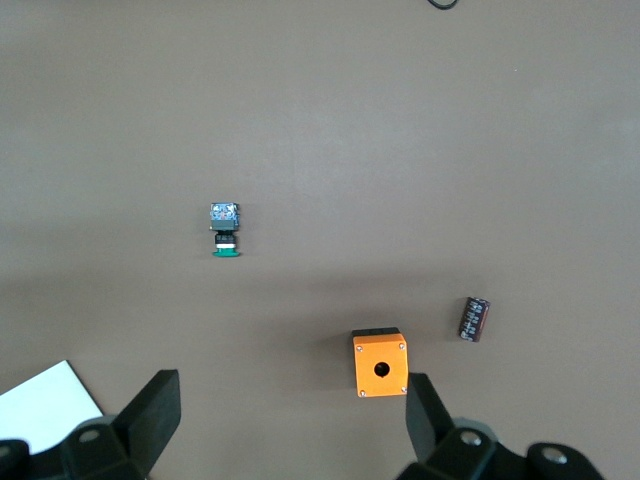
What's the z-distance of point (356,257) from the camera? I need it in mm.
~585 millimetres
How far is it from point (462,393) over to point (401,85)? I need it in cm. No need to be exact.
~48 centimetres
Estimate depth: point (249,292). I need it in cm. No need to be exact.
~59 centimetres
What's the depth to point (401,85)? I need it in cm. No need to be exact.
~56 centimetres
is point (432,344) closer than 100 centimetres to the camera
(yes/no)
Yes
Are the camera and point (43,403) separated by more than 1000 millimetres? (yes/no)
No
